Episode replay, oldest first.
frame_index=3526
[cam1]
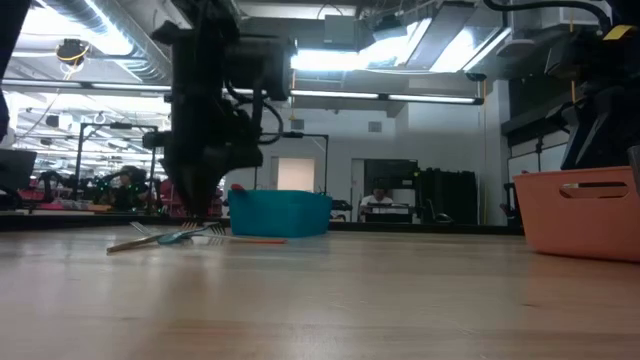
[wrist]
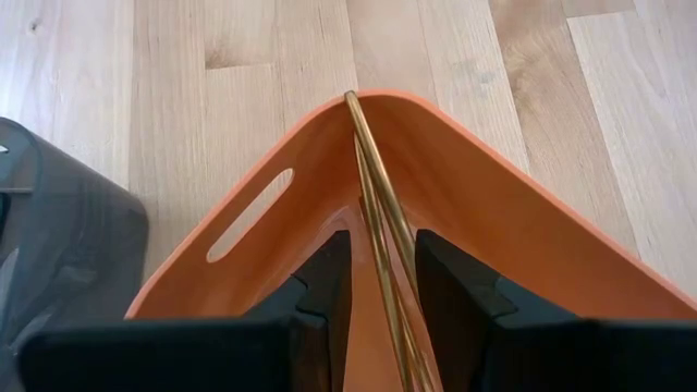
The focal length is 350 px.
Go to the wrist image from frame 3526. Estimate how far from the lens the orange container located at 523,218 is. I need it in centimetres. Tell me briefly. It's 13.9 centimeters away.
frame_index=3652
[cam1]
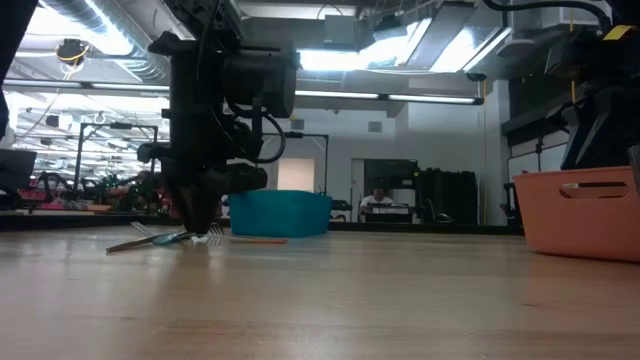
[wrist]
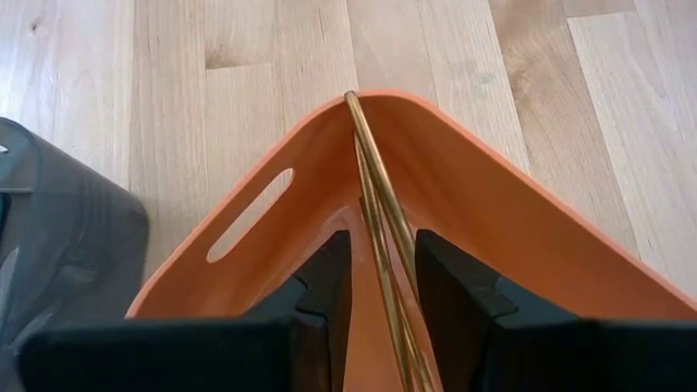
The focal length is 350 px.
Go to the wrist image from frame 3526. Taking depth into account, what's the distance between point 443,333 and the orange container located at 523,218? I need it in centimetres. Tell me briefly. Best guess: 7.7 centimeters.
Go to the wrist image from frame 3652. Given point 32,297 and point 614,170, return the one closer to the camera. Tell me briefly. Point 32,297, by the look of it.
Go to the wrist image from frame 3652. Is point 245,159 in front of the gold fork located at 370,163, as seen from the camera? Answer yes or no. no
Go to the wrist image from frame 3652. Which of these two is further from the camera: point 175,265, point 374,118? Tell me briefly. Point 374,118 is further away.
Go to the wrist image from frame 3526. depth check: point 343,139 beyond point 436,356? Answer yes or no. yes
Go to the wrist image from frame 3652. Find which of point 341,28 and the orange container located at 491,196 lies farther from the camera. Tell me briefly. The more distant is point 341,28.
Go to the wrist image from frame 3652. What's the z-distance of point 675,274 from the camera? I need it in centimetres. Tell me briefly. Maybe 19.3 centimeters.
